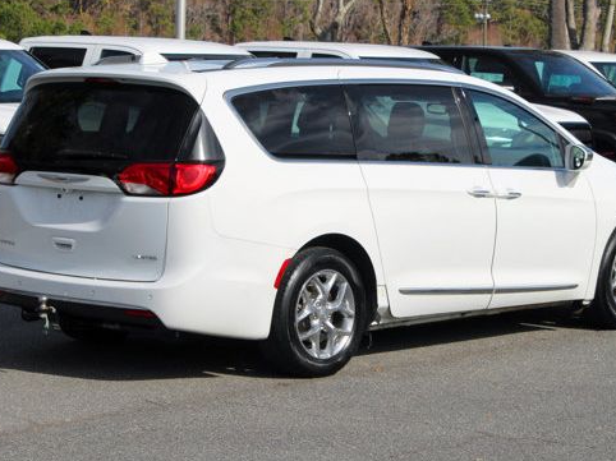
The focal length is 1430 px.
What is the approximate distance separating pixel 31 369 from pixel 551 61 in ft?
36.9

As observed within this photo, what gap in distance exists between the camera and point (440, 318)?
9.04m

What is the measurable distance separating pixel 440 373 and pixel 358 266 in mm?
797

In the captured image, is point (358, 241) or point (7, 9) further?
point (7, 9)

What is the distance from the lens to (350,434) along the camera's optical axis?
22.6ft

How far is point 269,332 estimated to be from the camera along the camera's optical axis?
26.0 ft

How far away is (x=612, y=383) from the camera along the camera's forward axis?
8.29 meters

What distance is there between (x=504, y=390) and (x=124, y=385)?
212cm

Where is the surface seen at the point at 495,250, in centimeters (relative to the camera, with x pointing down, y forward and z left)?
(13, 914, -119)

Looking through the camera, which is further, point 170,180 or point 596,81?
point 596,81

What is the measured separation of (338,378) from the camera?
8254 mm

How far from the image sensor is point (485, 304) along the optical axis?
918 cm

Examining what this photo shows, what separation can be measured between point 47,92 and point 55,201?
2.33ft

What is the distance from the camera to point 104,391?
779cm

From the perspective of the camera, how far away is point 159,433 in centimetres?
685

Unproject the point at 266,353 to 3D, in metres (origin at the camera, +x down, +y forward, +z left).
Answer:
(0.69, 8.05, 0.23)

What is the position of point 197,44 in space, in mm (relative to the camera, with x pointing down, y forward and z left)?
(-1948, 14928, 1154)

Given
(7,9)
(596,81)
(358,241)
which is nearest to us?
(358,241)

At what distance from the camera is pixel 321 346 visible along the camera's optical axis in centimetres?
825

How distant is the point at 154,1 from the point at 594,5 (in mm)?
34852

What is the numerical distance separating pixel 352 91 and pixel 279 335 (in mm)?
1605

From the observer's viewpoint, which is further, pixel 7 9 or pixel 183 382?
pixel 7 9

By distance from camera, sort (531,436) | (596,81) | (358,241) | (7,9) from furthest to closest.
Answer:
(7,9), (596,81), (358,241), (531,436)
